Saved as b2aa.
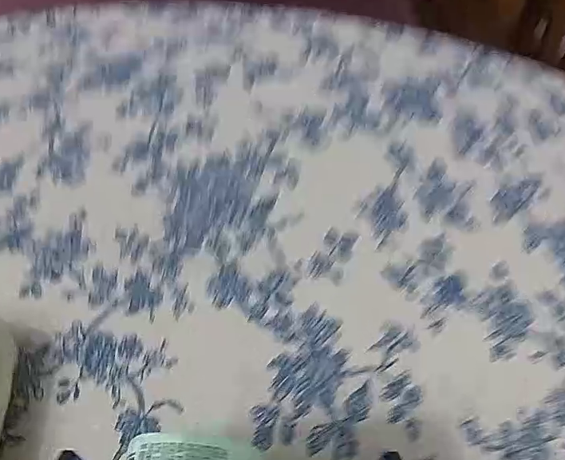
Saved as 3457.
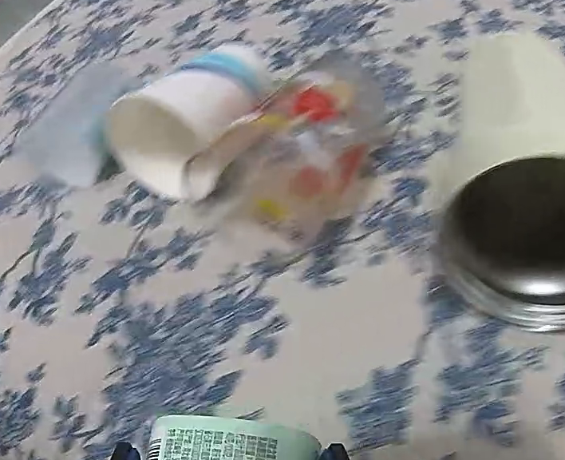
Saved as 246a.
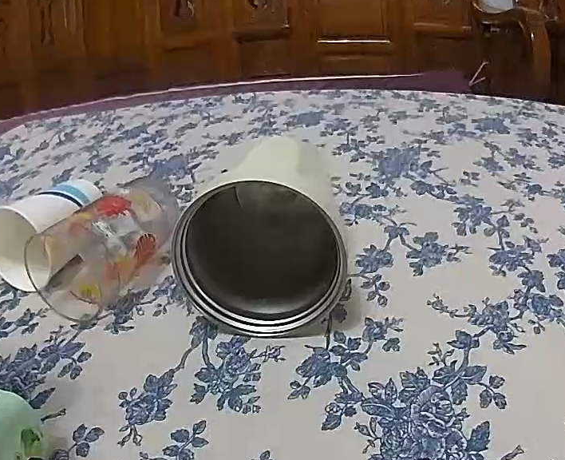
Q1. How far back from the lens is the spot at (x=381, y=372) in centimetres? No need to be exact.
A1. ~24 cm

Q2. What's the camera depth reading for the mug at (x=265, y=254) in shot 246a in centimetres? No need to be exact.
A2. ~28 cm

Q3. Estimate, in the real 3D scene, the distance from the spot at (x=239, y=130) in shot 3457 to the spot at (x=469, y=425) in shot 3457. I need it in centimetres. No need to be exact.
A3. ~15 cm

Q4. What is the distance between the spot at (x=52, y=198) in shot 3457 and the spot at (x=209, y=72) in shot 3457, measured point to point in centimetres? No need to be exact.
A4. ~14 cm

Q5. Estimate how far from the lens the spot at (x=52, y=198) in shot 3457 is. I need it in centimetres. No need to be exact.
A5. ~31 cm

